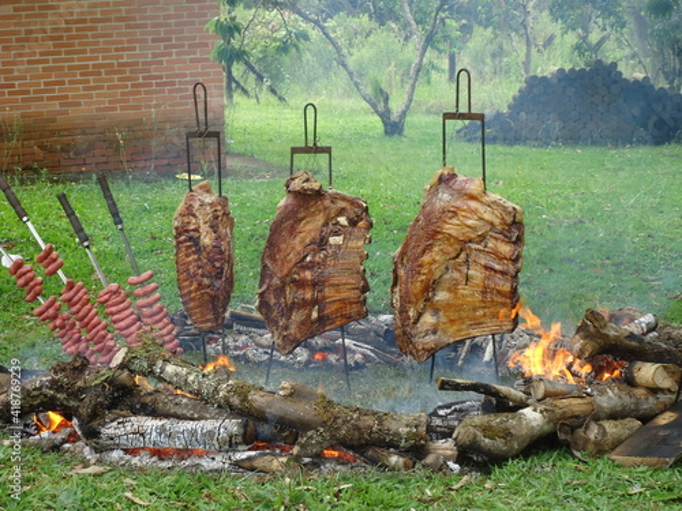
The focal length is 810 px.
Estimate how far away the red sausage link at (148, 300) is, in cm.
463.7
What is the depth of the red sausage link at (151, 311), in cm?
465.2
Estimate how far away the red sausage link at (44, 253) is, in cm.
460.9
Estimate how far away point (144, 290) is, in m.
4.613
